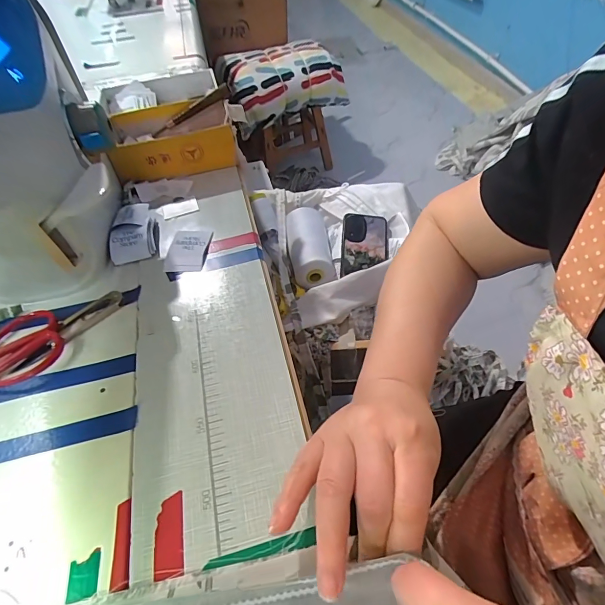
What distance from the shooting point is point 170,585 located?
214 mm

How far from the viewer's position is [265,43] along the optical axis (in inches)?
69.28

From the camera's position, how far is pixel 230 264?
373 mm

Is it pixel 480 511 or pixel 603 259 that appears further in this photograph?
pixel 480 511

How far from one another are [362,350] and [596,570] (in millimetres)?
344

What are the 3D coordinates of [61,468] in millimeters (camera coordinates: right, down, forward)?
(-165, 114, 262)

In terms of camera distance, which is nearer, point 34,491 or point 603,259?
point 603,259

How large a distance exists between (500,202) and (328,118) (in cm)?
223.0

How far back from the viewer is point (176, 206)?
1.423 ft

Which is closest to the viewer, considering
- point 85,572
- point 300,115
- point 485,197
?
point 85,572

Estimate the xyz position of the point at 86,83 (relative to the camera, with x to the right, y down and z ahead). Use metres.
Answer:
(-0.440, -0.446, 0.779)

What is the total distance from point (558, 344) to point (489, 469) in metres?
0.19

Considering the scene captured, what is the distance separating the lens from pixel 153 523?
0.774 ft

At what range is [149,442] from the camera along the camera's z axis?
0.27 meters

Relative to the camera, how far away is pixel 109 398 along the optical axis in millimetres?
293

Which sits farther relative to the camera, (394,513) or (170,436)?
(170,436)

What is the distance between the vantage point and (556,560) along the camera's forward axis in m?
0.28

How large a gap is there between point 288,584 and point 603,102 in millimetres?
307

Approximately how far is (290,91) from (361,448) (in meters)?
1.63

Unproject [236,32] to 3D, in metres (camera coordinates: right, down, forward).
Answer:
(-0.306, -1.255, 1.779)

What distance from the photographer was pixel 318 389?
58.8cm

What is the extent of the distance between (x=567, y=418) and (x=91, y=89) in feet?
3.10

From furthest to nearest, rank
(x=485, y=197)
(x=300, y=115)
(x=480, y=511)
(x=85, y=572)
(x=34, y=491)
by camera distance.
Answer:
(x=300, y=115) → (x=480, y=511) → (x=485, y=197) → (x=34, y=491) → (x=85, y=572)
